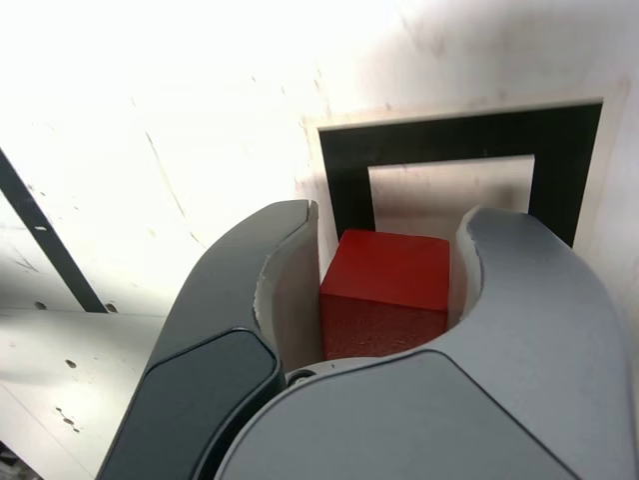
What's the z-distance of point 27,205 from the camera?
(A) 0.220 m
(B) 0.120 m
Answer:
A
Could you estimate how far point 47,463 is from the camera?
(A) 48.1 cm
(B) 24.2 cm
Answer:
A
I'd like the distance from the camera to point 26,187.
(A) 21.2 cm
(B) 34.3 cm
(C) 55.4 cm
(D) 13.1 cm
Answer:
A
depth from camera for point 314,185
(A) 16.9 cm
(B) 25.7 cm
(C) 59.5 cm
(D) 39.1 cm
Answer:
A
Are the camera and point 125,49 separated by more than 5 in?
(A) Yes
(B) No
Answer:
A
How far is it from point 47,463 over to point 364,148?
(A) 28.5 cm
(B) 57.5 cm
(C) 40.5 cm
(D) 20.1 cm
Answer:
B
